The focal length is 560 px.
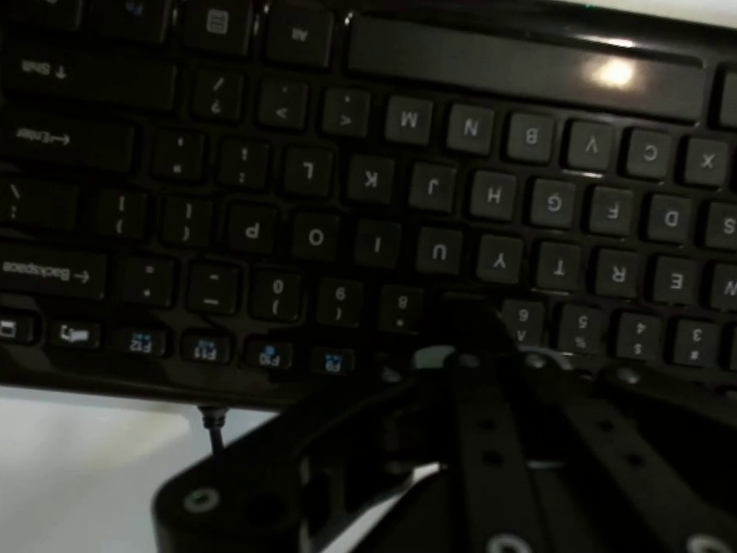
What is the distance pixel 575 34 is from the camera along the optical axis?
17.3 cm

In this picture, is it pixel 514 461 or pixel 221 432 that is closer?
pixel 514 461

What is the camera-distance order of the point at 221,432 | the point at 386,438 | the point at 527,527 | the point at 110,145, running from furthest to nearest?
the point at 221,432, the point at 110,145, the point at 386,438, the point at 527,527

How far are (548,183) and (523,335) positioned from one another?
0.154 feet

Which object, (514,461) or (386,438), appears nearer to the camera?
(514,461)

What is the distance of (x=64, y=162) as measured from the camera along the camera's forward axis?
162 millimetres

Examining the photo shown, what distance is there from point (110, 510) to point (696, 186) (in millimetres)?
221

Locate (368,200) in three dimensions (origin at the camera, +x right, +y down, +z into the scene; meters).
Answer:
(0.000, -0.023, 0.169)

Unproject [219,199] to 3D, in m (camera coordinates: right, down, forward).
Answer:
(-0.045, -0.023, 0.168)

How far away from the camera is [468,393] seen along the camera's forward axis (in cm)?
11.0

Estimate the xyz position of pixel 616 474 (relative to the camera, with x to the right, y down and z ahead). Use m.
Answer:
(0.037, 0.030, 0.085)

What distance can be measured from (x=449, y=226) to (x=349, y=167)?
0.035 meters

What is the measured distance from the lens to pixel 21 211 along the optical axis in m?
0.162

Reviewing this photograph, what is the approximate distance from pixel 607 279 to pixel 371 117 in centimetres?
8.8

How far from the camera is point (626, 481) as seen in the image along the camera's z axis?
0.272 ft

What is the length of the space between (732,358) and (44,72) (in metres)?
0.225

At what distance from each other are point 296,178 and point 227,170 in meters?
0.020

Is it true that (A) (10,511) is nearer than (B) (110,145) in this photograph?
No

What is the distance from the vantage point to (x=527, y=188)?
0.174 meters

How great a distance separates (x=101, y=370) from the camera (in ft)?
0.552

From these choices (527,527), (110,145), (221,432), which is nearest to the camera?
(527,527)

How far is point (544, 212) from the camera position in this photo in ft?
0.568

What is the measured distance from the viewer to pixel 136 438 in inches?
7.53
